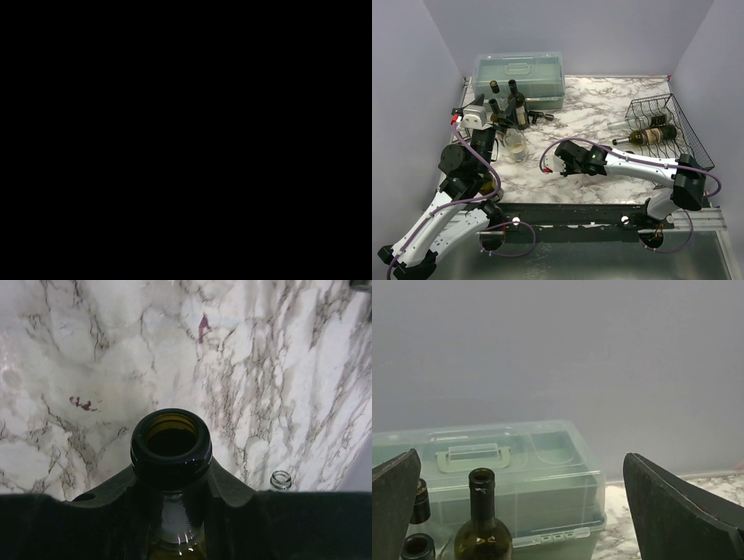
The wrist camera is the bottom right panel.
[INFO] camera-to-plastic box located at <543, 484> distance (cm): 52.6
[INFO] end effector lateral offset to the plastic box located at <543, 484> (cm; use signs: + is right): 1.6
